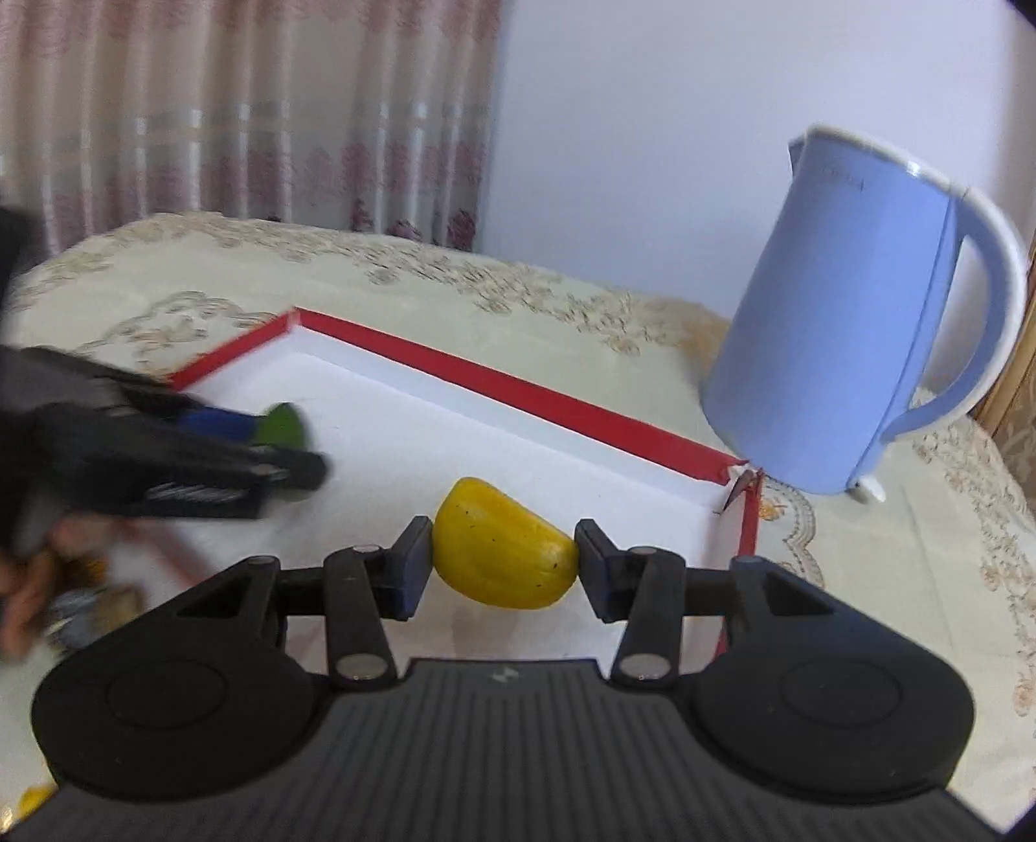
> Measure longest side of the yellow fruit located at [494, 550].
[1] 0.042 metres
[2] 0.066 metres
[1] 0.042 metres
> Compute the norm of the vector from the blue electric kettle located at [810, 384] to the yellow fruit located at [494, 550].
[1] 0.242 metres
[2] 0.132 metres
[1] 0.242 metres
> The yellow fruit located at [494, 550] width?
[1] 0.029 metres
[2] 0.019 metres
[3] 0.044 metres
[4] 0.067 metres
[1] 0.029 metres
